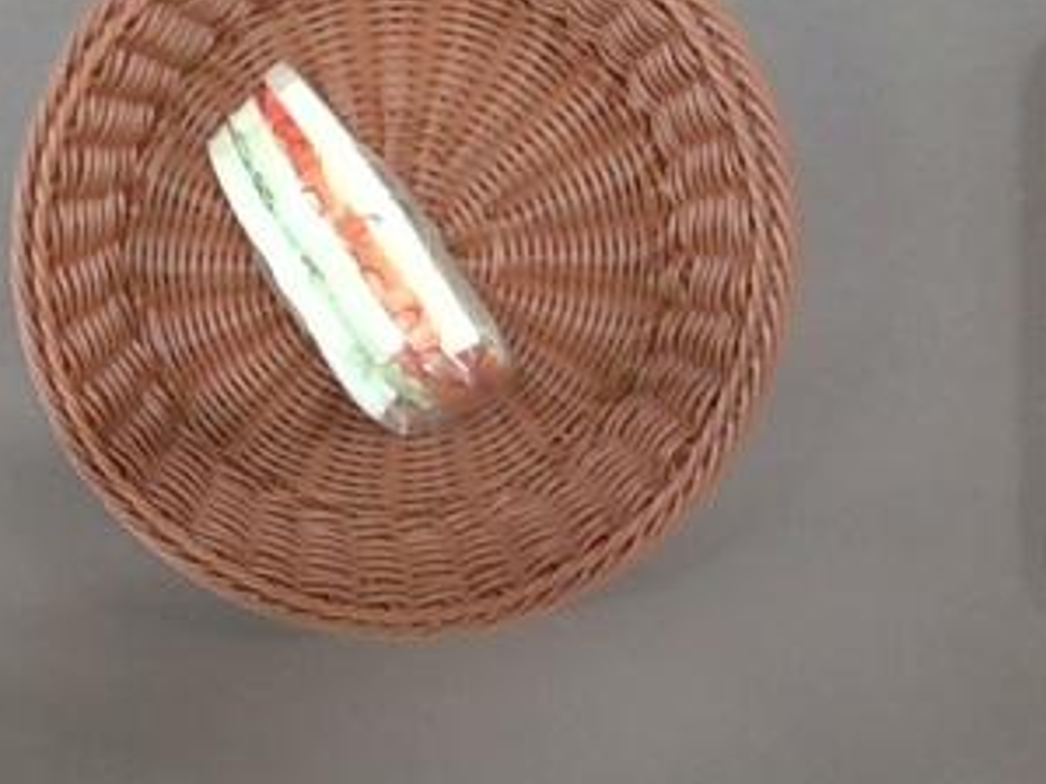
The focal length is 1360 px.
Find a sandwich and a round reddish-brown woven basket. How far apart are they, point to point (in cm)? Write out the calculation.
Sandwich: at (355, 246), depth ~ 46.2 cm
Round reddish-brown woven basket: at (613, 460), depth ~ 55.4 cm
Gap across the image ~ 12.8 cm
Depth gap = 55.4 - 46.2 = 9.2 cm
Distance = sqrt(gap across the image**2 + depth gap**2) = sqrt(12.8**2 + 9.2**2) = 15.8 cm
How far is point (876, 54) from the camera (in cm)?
53.5
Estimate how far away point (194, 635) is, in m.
0.611
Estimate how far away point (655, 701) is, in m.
0.616
